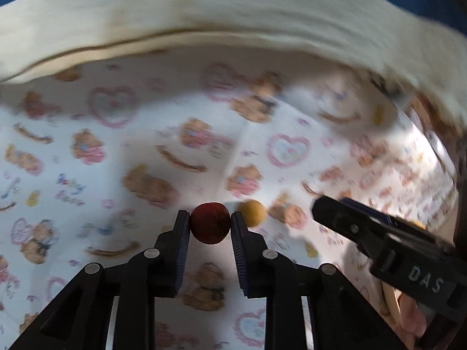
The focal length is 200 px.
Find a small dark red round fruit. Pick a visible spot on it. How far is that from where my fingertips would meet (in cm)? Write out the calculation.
Where the fingertips would meet: at (207, 216), depth ≈ 13.1 cm
Small dark red round fruit: at (209, 221), depth ≈ 11.4 cm
Ahead = object depth - fingertip depth = 11.4 - 13.1 = -1.7 cm
Right of the fingertips ≈ 0.1 cm
Down from the fingertips ≈ -0.2 cm
Total distance = √(ahead² + right² + down²) = √((-1.7)² + 0.1² + (-0.2)²) = 1.7 cm
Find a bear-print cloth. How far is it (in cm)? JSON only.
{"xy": [84, 161], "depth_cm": 14.2}
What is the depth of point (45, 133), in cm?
11.9
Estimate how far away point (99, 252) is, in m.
0.115
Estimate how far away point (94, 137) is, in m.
0.130
